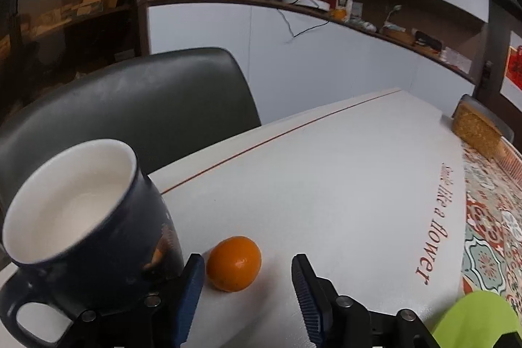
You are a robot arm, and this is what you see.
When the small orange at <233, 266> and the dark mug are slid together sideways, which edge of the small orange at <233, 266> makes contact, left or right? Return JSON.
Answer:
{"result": "left"}
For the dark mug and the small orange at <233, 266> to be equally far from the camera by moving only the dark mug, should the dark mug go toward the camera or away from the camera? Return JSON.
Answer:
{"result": "away from the camera"}
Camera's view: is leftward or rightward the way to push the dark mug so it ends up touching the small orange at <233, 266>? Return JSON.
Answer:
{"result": "rightward"}
